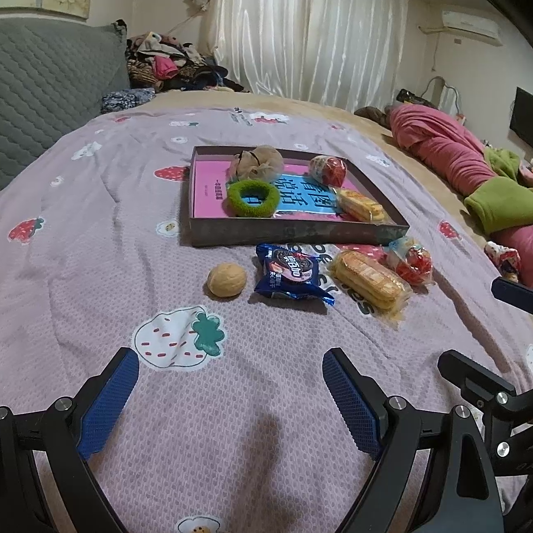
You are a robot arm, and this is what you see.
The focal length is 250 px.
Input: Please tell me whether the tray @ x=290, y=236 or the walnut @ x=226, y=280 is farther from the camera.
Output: The tray sits farther back.
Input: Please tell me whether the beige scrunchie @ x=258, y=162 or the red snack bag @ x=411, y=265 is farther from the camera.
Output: The beige scrunchie sits farther back.
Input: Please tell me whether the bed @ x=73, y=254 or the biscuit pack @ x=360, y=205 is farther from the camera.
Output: The biscuit pack sits farther back.
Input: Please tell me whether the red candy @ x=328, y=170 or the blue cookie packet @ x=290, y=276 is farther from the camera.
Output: The red candy sits farther back.
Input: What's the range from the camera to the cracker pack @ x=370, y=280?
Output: 8.5 in or so.
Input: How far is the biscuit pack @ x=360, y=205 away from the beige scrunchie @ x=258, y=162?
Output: Estimated: 6.5 in.
